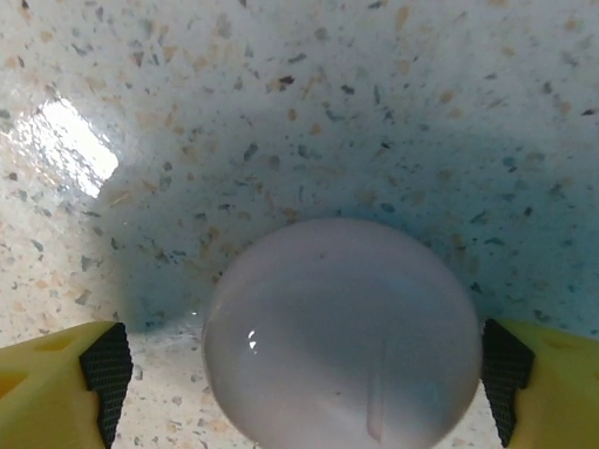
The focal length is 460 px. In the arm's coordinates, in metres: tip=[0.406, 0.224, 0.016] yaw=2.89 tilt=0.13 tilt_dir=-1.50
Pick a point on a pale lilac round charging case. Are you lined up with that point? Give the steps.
Pale lilac round charging case: at (344, 338)
Going straight down, the gripper lands at: (303, 342)
Offset right in the image ≈ 0.007 m
Offset up in the image ≈ 0.012 m
Image right, in the arm's axes = (cos(yaw), sin(yaw)) = (cos(2.89), sin(2.89)) = (-0.969, 0.249)
Image up, in the arm's axes = (-sin(yaw), cos(yaw)) = (-0.249, -0.969)
Move = offset right · image right + offset up · image up = 0.007 · (-0.969, 0.249) + 0.012 · (-0.249, -0.969) = (-0.010, -0.010) m
Goal = tip + move = (0.406, 0.224) + (-0.010, -0.010) = (0.396, 0.214) m
Length of the move = √((-0.010)² + (-0.010)²) = 0.014 m
Lined up (within 0.02 m)? 0.014 < 0.02, so yes
